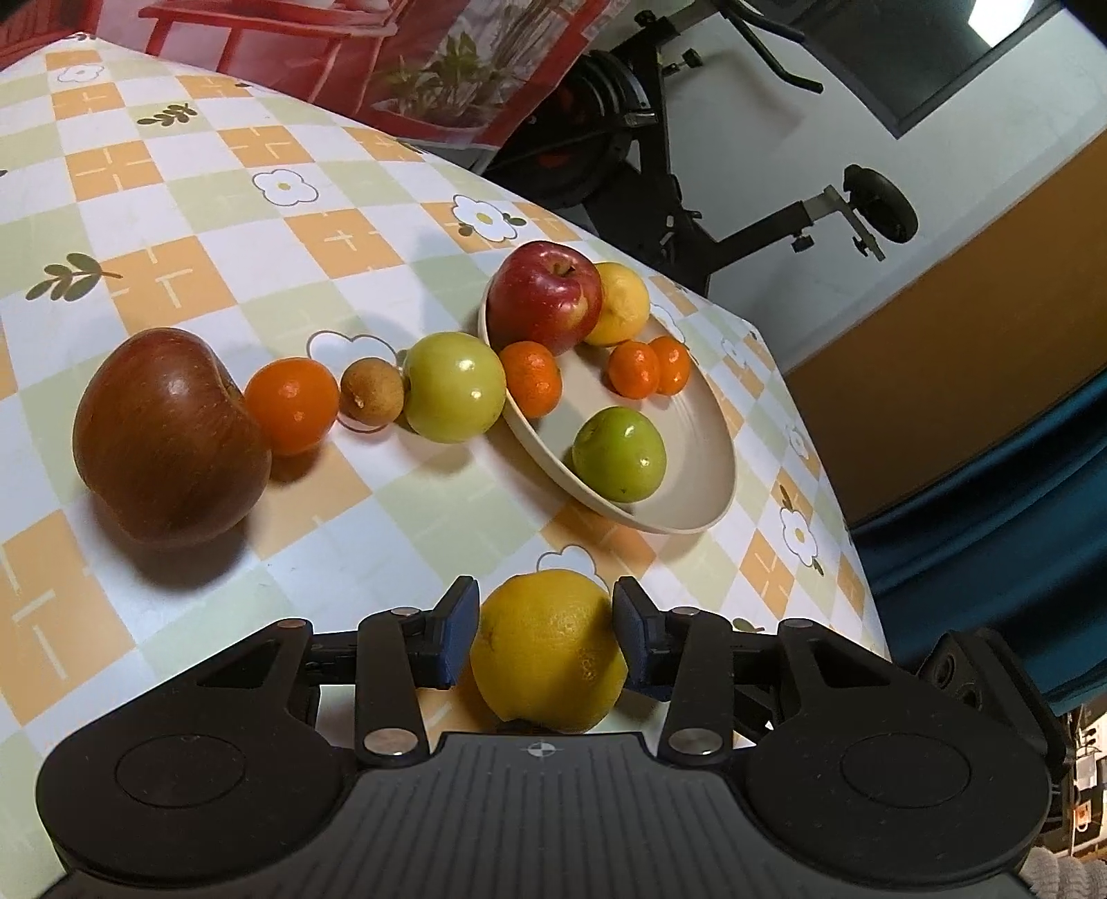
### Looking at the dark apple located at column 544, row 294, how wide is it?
about 5.8 centimetres

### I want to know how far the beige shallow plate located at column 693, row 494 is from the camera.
about 31.2 centimetres

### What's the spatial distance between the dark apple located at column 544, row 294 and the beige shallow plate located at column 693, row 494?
about 15.4 centimetres

